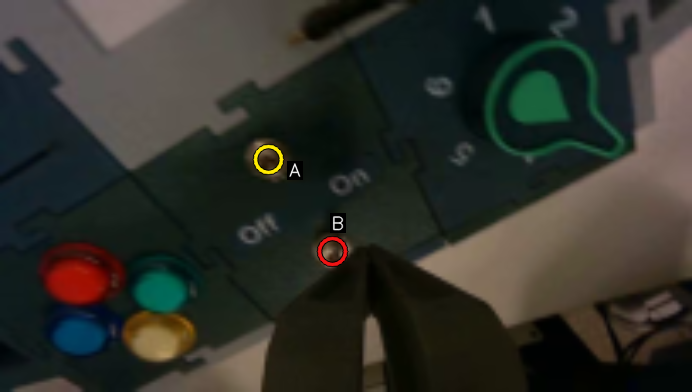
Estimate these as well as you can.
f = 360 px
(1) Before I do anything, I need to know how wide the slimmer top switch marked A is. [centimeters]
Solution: 1.8cm
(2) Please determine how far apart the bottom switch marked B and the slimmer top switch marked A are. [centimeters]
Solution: 5.2cm
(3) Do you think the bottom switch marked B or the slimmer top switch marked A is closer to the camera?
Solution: the slimmer top switch
